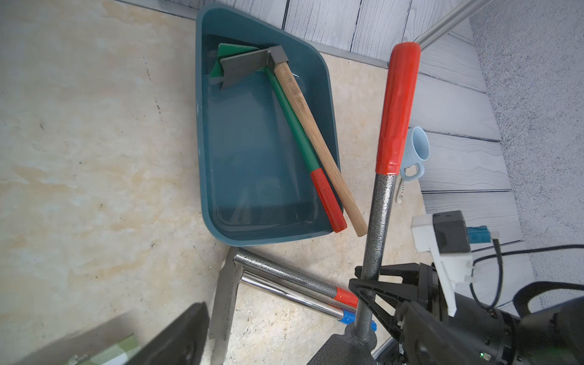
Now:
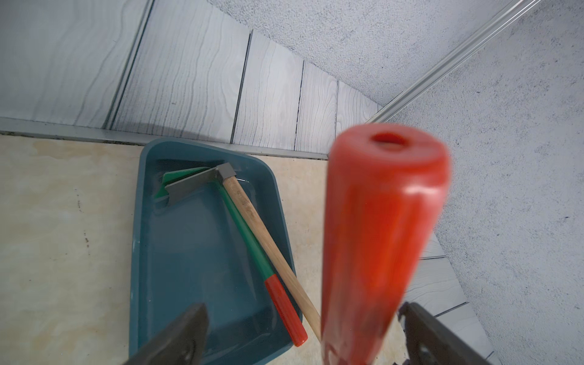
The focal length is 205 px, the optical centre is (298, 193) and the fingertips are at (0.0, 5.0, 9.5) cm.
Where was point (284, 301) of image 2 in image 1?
[328, 193]
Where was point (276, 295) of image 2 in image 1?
[321, 186]
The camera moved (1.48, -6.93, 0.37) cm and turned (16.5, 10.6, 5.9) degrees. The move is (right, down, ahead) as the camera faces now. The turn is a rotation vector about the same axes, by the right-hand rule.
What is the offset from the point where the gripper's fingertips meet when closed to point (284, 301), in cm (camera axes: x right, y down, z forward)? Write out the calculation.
Same point in image 1: (328, 193)
Lens distortion: small, but non-square pixels can throw off triangulation
Depth by eye ≈ 33.8 cm
Right of the camera ≈ -2.4 cm
Down from the camera ≈ 16.7 cm
From the fingertips = (right, down, depth) − fingertips = (-2.4, 16.7, 33.8) − (0.0, 5.0, 9.5) = (-2.4, 11.7, 24.3) cm
Between the fingers? no
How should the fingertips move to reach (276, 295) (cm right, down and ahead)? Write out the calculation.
Same point in image 1: (321, 186)
Lens distortion: small, but non-square pixels can throw off triangulation
Depth by eye ≈ 33.9 cm
Right of the camera ≈ -3.7 cm
Down from the camera ≈ 15.7 cm
From the fingertips = (right, down, depth) − fingertips = (-3.7, 15.7, 33.9) − (0.0, 5.0, 9.5) = (-3.7, 10.7, 24.4) cm
Between the fingers? no
